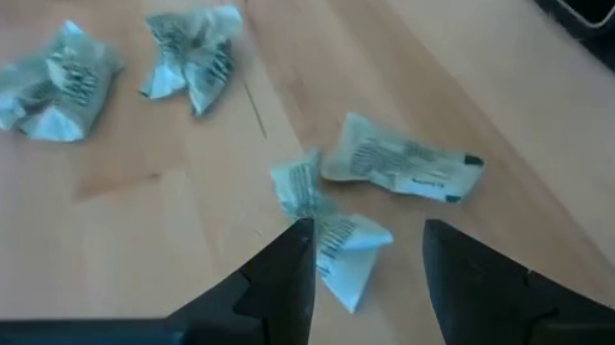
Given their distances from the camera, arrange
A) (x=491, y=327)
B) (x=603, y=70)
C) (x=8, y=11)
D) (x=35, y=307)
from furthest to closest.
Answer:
(x=8, y=11) → (x=603, y=70) → (x=35, y=307) → (x=491, y=327)

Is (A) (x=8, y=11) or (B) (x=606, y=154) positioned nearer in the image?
(B) (x=606, y=154)

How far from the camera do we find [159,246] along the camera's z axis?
147mm

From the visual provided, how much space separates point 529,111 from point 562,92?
19 millimetres

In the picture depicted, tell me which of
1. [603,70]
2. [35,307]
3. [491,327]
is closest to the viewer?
[491,327]

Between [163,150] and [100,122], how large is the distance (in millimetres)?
35

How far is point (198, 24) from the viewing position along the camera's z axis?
0.637 feet

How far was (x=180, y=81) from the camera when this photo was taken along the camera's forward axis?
17.6 centimetres

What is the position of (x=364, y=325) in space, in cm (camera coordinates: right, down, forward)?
(1.8, 4.9, 12.7)

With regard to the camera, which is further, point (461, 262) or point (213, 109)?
point (213, 109)

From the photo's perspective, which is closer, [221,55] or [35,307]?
[35,307]

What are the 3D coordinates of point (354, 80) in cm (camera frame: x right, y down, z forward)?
(2.1, -4.2, 17.9)

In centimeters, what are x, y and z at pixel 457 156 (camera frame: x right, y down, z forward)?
(5.6, -0.6, 14.6)

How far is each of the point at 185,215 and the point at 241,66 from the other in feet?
0.25

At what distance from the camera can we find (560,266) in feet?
0.43

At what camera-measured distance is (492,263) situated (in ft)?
0.25

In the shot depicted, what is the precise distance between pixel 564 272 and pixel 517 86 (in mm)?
83

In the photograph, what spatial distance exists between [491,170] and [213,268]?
10.9 centimetres

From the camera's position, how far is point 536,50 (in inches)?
7.09

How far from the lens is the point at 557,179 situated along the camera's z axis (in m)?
0.15

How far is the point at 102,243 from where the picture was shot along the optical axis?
5.90 inches

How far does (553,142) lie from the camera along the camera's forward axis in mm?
154

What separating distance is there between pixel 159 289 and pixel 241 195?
0.04 m
